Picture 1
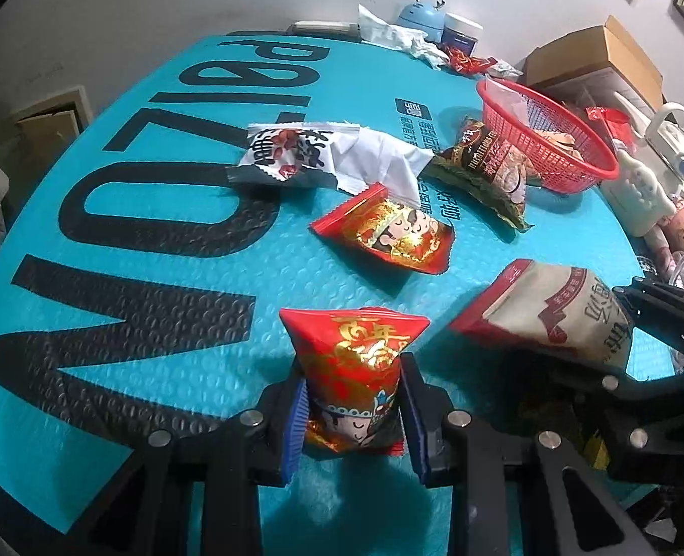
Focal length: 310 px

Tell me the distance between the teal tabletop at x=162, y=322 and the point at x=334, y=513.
11.7 centimeters
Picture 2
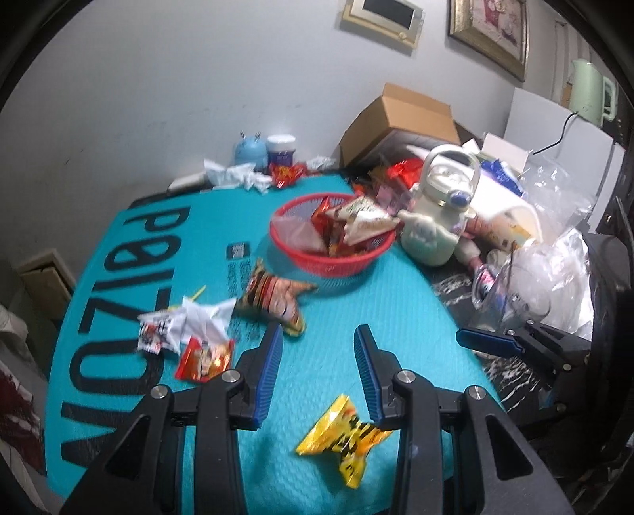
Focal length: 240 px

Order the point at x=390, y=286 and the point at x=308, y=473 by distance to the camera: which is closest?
the point at x=308, y=473
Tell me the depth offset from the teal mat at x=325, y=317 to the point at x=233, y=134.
22.9 centimeters
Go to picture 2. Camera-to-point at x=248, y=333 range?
27.4 centimeters
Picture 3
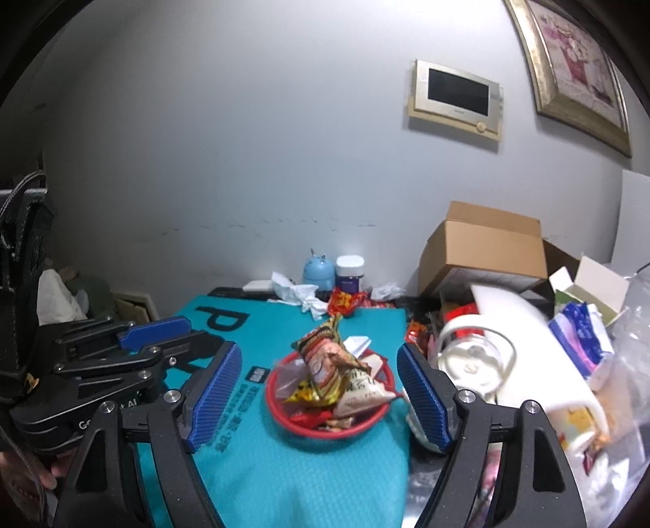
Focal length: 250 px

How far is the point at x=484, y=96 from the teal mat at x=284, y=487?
80.5 centimeters
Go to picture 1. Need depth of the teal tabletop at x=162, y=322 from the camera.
13.2 centimeters
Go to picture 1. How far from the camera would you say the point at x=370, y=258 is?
17.3 centimeters
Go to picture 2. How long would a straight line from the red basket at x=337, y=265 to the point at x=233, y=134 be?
47.4 centimeters
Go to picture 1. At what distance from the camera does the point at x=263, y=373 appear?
13.0 centimeters
